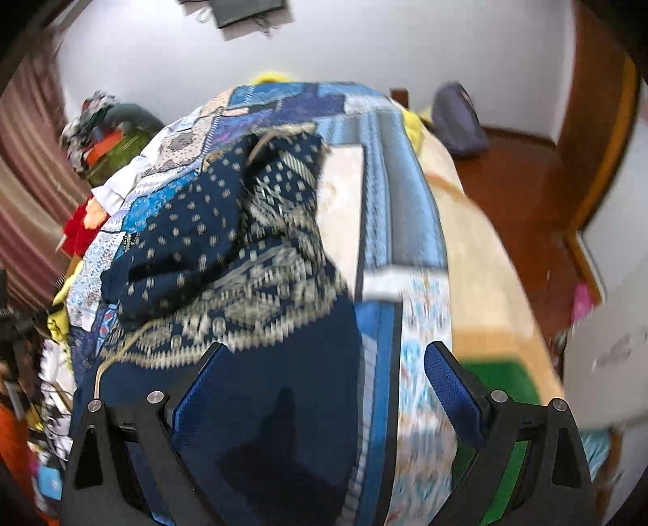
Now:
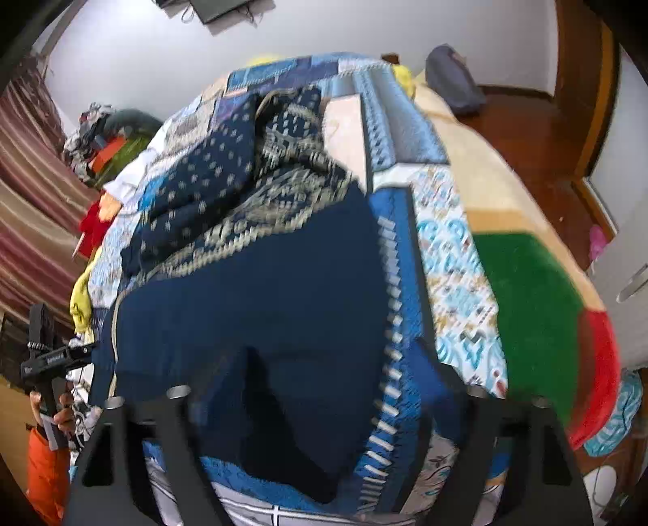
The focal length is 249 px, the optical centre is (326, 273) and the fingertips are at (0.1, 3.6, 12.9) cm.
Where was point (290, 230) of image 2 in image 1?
[271, 341]
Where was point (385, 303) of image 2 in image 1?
[355, 443]
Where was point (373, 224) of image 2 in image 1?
[356, 348]
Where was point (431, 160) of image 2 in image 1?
[429, 264]
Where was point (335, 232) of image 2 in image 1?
[316, 355]
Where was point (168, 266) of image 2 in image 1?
[146, 343]
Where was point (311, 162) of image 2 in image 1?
[299, 246]
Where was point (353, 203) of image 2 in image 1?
[338, 320]
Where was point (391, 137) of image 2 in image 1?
[390, 223]
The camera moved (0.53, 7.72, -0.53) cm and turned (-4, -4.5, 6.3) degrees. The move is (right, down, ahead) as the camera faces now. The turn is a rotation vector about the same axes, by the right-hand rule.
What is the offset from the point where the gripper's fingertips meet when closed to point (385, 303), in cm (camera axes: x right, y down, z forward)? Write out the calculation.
In image 1: (355, 443)
Lens distortion: too large to triangulate
Depth ≈ 14.5 cm
Right of the camera = (x − centre x) × depth / focal length = (385 − 326) × 14.5 / 249 = 3.4 cm
Down from the camera = (y − centre y) × depth / focal length = (303 − 273) × 14.5 / 249 = 1.7 cm
From the fingertips = (right, down, depth) − fingertips = (3.4, 1.7, 14.5) − (0.1, 3.6, 12.9) = (3.3, -1.9, 1.6) cm
Would closing now pinch that exact spot? no
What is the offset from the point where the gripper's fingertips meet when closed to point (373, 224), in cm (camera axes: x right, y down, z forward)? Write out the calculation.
In image 1: (356, 348)
Lens distortion: small
With the camera's turn undone = (356, 348) rotated by (4, 4.5, -6.3) degrees = (382, 326)
Shift in y = 326 − 224 = 102 px
Pixels from centre = 326 − 273 = 53 px
Depth = (focal length × move down − pixels from centre × move ahead) / shift = (249 × 7.72 − 53 × (-0.53)) / 102 = (1922.28 − (-28.09)) / 102 = 1950.37 / 102 = 19.1 cm
Right of the camera = (x − centre x) × depth / focal length = (373 − 326) × 19.1 / 249 = 3.6 cm
Down from the camera = (y − centre y) × depth / focal length = (224 − 273) × 19.1 / 249 = -3.8 cm
From the fingertips = (right, down, depth) − fingertips = (3.6, -3.8, 19.1) − (0.1, 3.6, 12.9) = (3.5, -7.4, 6.2) cm
Would closing now pinch that exact spot? no
